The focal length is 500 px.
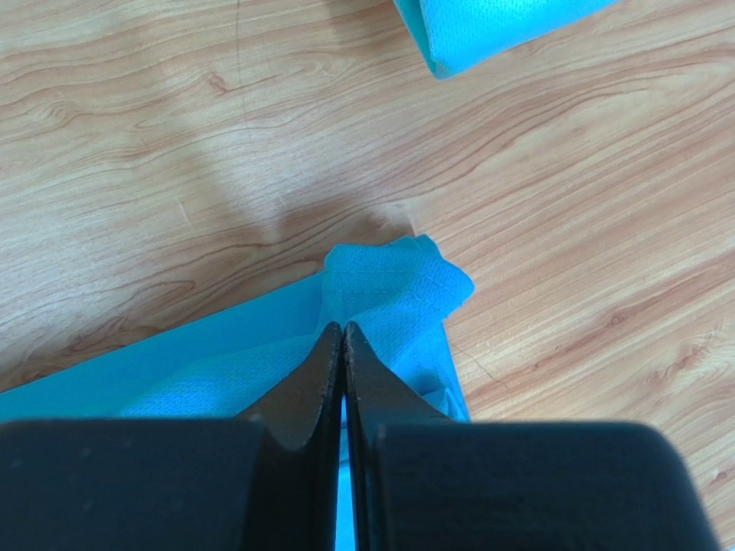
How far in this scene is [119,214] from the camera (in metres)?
0.180

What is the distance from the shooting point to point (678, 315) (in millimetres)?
299

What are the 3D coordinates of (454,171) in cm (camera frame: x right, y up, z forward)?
(3.9, 4.6, 22.2)

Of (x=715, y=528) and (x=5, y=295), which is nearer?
(x=5, y=295)

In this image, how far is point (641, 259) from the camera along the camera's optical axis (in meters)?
0.276

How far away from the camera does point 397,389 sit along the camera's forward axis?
96 mm

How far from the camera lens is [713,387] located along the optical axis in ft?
1.087

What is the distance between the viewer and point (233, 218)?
0.195 meters

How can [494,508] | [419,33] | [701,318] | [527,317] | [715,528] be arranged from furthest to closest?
1. [715,528]
2. [701,318]
3. [527,317]
4. [419,33]
5. [494,508]

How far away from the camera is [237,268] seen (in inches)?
7.92

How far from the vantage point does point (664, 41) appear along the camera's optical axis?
0.240m

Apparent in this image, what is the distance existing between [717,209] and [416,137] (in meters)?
0.192

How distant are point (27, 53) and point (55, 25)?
1.3 centimetres

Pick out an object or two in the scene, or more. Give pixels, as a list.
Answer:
- mint shirt (485, 23)

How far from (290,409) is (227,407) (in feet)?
0.277

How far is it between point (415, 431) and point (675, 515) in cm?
1.6

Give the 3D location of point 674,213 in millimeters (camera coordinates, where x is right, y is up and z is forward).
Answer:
(167, 34, 274)

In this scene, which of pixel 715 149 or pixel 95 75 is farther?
pixel 715 149
